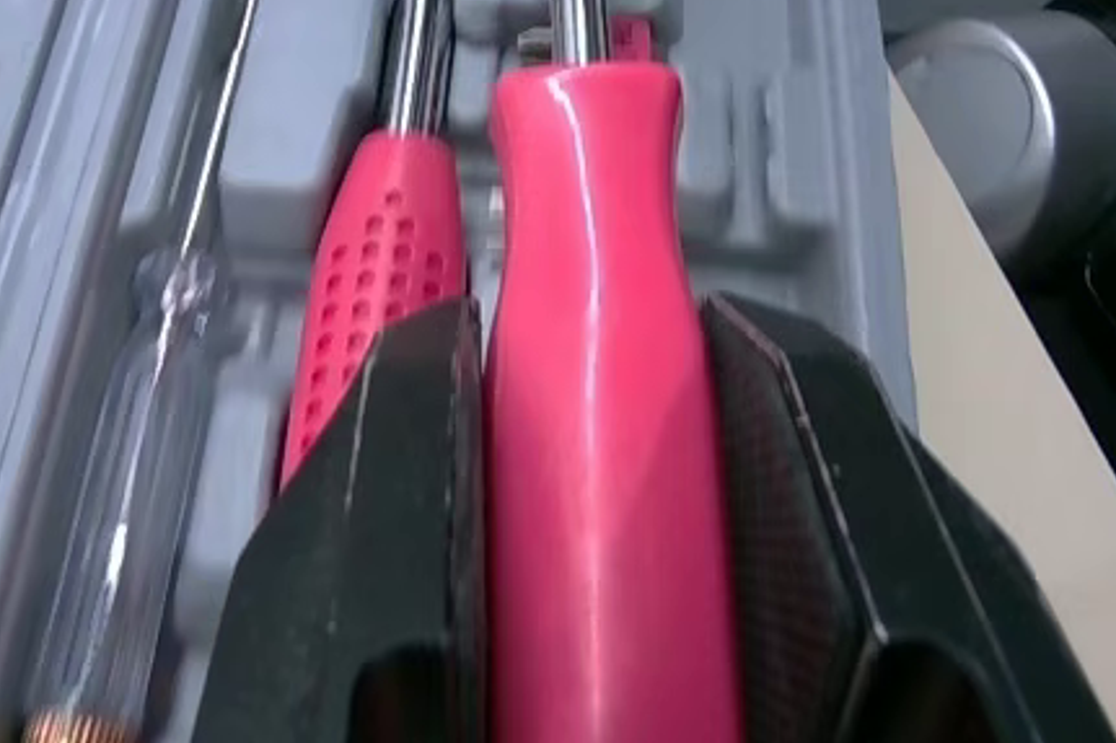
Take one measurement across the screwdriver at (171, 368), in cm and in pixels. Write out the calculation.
Physical span ≈ 1.3 cm
Edges: (120, 357), (214, 377)
Span in the image = √((214 - 120)² + (377 - 357)²) = 96 px
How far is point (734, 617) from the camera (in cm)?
7.6
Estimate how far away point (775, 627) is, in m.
0.068
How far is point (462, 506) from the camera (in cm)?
6.5
